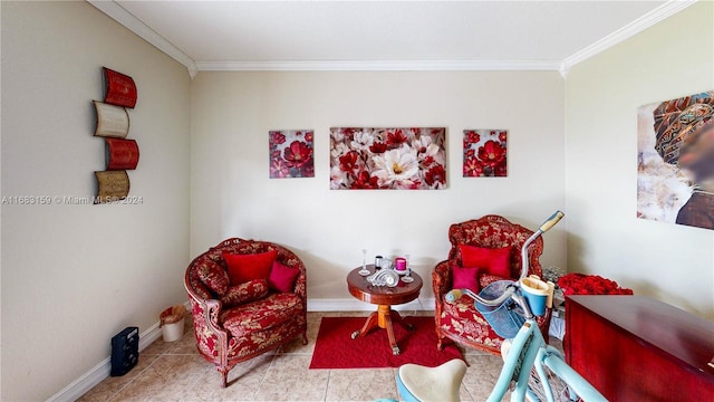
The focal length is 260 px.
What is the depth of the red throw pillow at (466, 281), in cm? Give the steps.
Edges: (452, 279), (479, 279)
Physical size ≈ 24.9 cm
Size in the image = 479 − 452 = 27 px
Depth = focal length × physical size ÷ size in the image = 260 × 24.9 ÷ 27 = 239.8 cm
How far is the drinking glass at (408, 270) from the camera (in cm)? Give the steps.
Edges: (405, 255), (410, 282)
Physical size ≈ 27.2 cm
Size in the image = √((410 − 405)² + (282 − 255)²) = 27 px
Depth = focal length × physical size ÷ size in the image = 260 × 27.2 ÷ 27 = 261.9 cm
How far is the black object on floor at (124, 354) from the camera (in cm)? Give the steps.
Edges: (125, 328), (124, 375)
Physical size ≈ 38.2 cm
Size in the image = √((125 − 124)² + (375 − 328)²) = 47 px
Depth = focal length × physical size ÷ size in the image = 260 × 38.2 ÷ 47 = 211.3 cm
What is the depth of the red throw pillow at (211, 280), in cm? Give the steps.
Edges: (200, 261), (227, 292)
Physical size ≈ 34.8 cm
Size in the image = √((227 − 200)² + (292 − 261)²) = 41 px
Depth = focal length × physical size ÷ size in the image = 260 × 34.8 ÷ 41 = 220.7 cm
